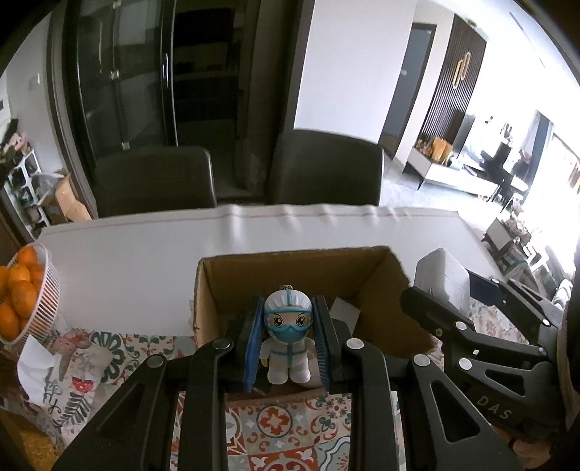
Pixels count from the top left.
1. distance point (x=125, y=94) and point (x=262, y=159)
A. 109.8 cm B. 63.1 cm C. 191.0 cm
A
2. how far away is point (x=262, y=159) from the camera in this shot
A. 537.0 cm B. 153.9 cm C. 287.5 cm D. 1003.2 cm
B
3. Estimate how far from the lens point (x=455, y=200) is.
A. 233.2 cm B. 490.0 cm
A
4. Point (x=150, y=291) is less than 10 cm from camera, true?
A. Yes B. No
B
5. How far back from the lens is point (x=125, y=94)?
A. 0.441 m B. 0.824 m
B
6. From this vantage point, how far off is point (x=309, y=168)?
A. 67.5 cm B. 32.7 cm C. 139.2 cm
A
